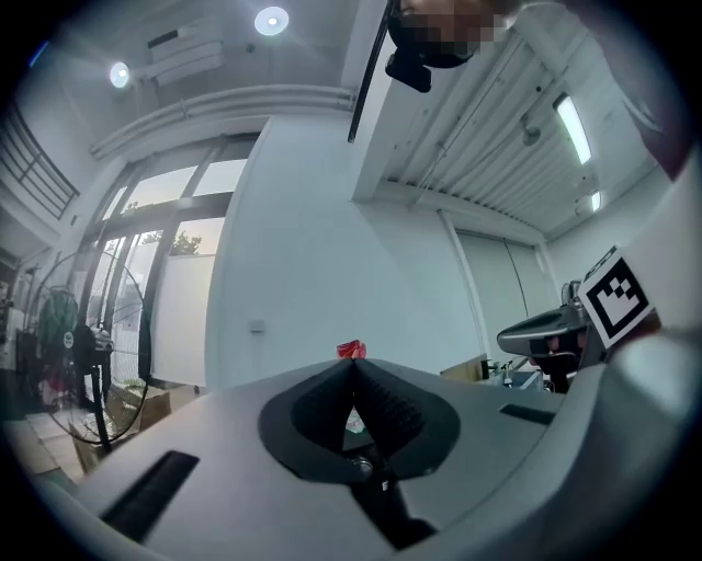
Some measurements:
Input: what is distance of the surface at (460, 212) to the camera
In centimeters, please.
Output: roughly 194.8 cm
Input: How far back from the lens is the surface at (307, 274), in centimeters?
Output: roughly 122.8 cm
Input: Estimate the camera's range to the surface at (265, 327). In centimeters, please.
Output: roughly 103.3 cm
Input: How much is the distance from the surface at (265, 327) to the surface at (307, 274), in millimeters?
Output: roughly 483 mm
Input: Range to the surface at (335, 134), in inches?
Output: roughly 81.7 in
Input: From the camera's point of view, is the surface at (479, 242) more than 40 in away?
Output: yes
